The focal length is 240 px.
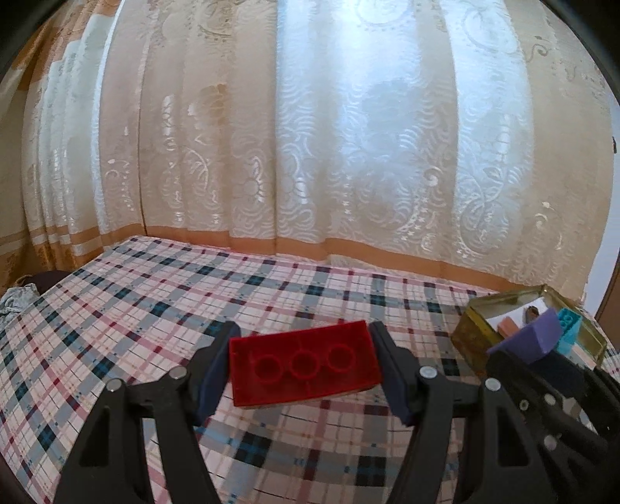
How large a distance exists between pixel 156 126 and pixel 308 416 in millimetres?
497

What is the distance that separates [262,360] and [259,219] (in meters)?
0.309

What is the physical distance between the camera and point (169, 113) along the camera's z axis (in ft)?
1.016

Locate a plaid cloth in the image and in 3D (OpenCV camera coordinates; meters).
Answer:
[155,310], at (-0.181, 0.055, 0.246)

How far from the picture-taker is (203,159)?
1.140 ft

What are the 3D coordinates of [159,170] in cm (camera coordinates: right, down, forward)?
(-27.4, -18.1, 36.5)

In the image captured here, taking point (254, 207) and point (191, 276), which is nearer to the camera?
point (191, 276)

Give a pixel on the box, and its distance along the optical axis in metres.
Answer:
(471,329), 0.202 metres

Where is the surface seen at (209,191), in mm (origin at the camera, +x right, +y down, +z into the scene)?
(-163, -128, 374)

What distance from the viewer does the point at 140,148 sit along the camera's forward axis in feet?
1.138

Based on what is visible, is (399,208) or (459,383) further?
(399,208)

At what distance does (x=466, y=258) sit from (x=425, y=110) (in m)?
0.244

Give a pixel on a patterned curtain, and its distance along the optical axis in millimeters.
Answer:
(310, 135), 289 millimeters

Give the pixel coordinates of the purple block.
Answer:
(533, 335)

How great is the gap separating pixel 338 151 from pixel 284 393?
0.334 meters

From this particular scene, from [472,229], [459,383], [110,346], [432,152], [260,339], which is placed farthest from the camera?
[472,229]

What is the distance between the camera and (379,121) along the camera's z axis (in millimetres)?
285

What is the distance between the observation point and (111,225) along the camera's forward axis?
0.422m

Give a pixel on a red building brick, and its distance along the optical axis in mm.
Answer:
(304, 367), 93 mm

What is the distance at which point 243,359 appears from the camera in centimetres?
9.2

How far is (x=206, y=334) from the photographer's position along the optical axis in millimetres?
226

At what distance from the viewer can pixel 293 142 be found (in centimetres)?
29.2
